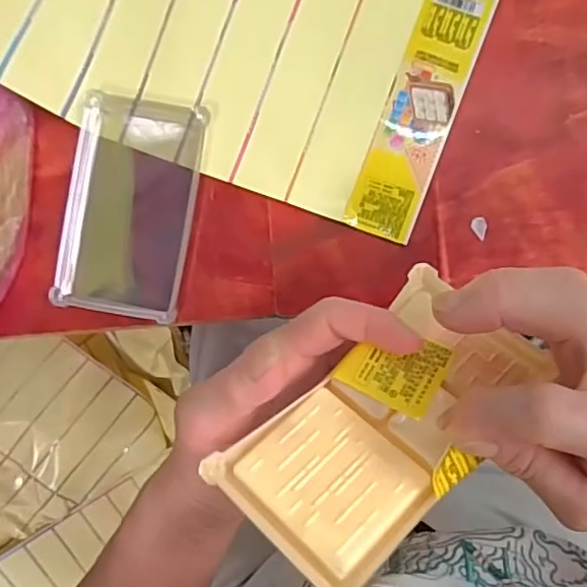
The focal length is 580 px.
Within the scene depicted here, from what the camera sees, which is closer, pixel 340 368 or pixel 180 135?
pixel 340 368

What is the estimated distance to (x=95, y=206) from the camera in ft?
1.36

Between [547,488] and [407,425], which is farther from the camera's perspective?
[407,425]

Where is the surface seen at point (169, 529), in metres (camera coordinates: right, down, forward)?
(-0.060, 0.117, 0.280)

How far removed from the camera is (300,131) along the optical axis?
1.328 ft

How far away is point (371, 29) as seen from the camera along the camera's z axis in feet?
1.33

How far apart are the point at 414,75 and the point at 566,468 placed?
28.6 centimetres

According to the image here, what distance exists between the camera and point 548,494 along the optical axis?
0.647 ft

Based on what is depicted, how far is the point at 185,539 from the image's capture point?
0.925ft

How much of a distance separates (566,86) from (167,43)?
267mm

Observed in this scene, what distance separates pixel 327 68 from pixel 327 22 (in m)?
0.03

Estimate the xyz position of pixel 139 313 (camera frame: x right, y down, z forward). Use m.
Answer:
(-0.101, 0.016, 0.403)

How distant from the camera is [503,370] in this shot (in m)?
0.24

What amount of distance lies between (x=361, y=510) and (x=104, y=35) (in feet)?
1.21

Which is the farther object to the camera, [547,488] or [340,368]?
[340,368]

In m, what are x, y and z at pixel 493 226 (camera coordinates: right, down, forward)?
(0.132, -0.042, 0.379)

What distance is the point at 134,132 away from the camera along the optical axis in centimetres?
42.1

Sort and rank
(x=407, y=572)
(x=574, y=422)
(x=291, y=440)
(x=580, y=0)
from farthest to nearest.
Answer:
1. (x=580, y=0)
2. (x=407, y=572)
3. (x=291, y=440)
4. (x=574, y=422)

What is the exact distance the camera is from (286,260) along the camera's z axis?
39.5 cm

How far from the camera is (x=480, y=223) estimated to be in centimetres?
38.0

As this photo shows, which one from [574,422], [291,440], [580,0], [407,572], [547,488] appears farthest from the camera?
[580,0]

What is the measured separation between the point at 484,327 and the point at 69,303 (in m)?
0.30

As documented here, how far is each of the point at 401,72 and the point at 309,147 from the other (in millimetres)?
77
